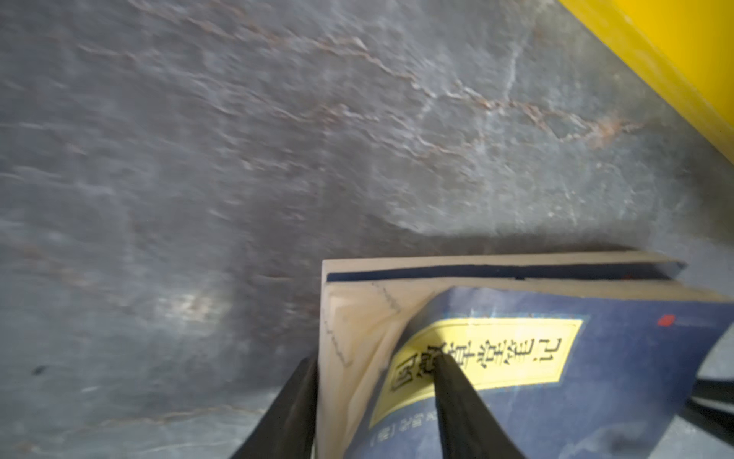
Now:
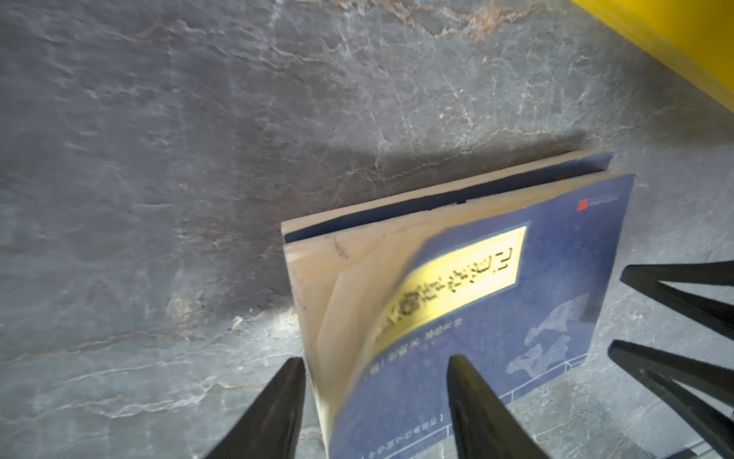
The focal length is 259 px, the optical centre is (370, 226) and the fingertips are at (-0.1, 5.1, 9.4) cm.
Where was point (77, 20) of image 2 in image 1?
[252, 96]
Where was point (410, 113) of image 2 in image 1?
[523, 209]
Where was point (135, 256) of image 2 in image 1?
[242, 327]
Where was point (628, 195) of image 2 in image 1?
[725, 326]
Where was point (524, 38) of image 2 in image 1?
[636, 148]
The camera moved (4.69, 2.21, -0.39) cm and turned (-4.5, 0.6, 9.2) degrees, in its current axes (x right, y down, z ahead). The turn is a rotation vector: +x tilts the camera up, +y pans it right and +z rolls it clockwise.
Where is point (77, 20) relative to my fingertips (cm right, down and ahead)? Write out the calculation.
Match in image 1: (252, 96)
Lens distortion: small
With the camera's turn undone = (252, 96) rotated by (4.5, -0.6, -9.2) degrees = (222, 91)
Disparity in x = 222 - 77 = 145 px
Pixels from centre = 222 - 370 = -148 px
Depth = (focal length · move right - pixels from centre · move ahead) / disparity = (259 · 4.69 - (-148) · (-0.39)) / 145 = (1214.71 - 57.72) / 145 = 1156.99 / 145 = 8.0 cm
Right of the camera ≈ -9.1 cm
Down from the camera ≈ -6.0 cm
Offset = (right, down, depth) - fingertips = (-9.1, -6.0, 8.0) - (-0.1, 5.1, 9.4) = (-9.0, -11.1, -1.4) cm
Would the fingertips close on that exact spot? no
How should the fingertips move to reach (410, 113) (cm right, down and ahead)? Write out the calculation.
Match in image 1: (523, 209)
Lens distortion: small
With the camera's turn undone = (523, 209) rotated by (4.5, -0.6, -9.2) degrees = (515, 164)
Disparity in x = 515 - 410 = 105 px
Pixels from centre = 515 - 370 = 145 px
Depth = (focal length · move right - pixels from centre · move ahead) / disparity = (259 · 4.69 - 145 · (-0.39)) / 105 = (1214.71 - (-56.55)) / 105 = 1271.26 / 105 = 12.1 cm
Right of the camera ≈ 1.8 cm
Down from the camera ≈ -5.0 cm
Offset = (right, down, depth) - fingertips = (1.8, -5.0, 12.1) - (-0.1, 5.1, 9.4) = (1.9, -10.1, 2.7) cm
Would the fingertips close on that exact spot? no
